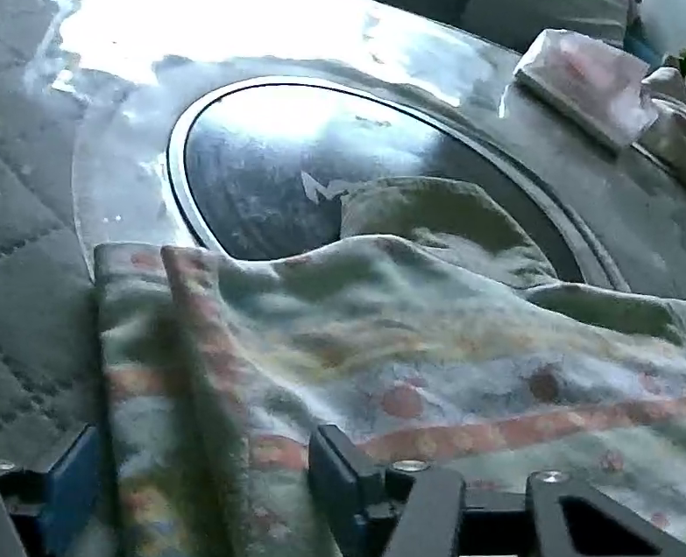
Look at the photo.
**Find the depth of the pastel patterned garment at (422, 366). Use mm. Tell me briefly.**
Maybe 213mm.

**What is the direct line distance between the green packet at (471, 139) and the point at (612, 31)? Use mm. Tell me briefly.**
The camera can't see the green packet from here.

**what is distance between the dark round inset at (291, 163) and the point at (535, 499)
Use mm. Tell me briefly.**
approx 247mm

